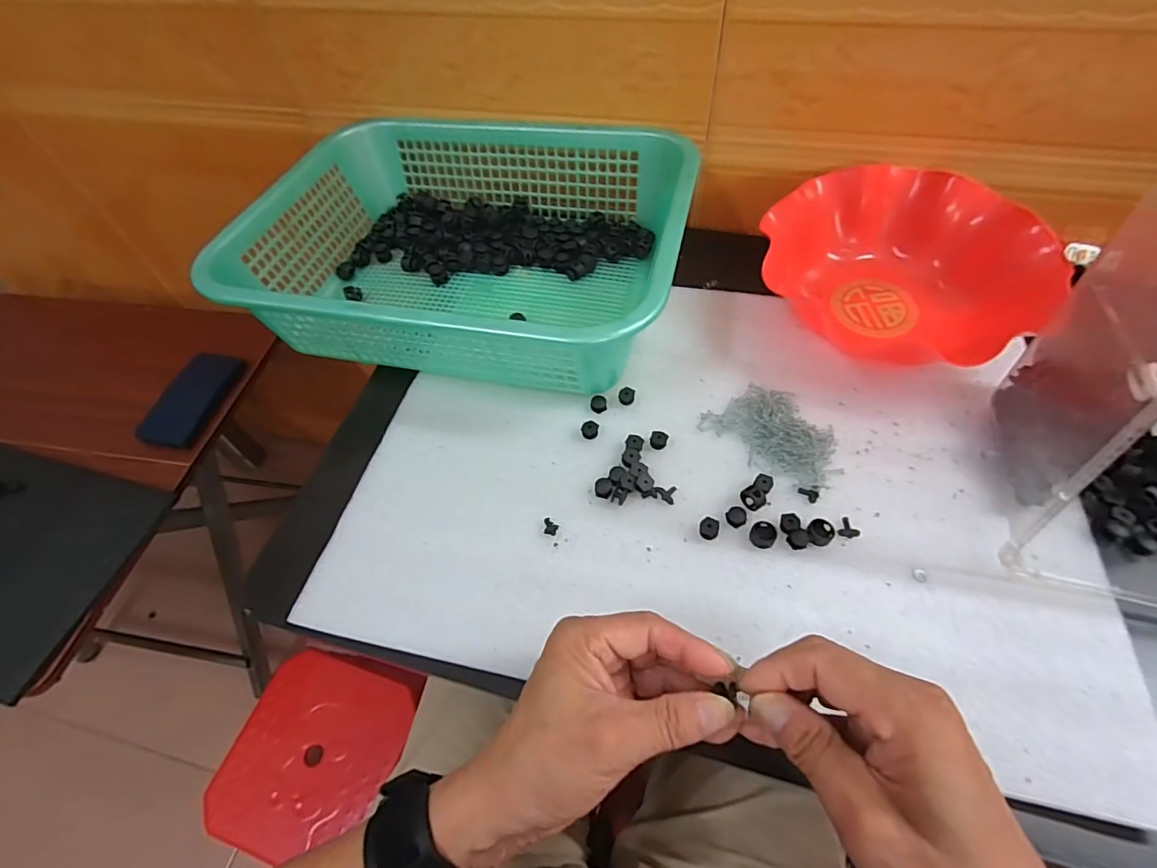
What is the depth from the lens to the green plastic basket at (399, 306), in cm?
48.7
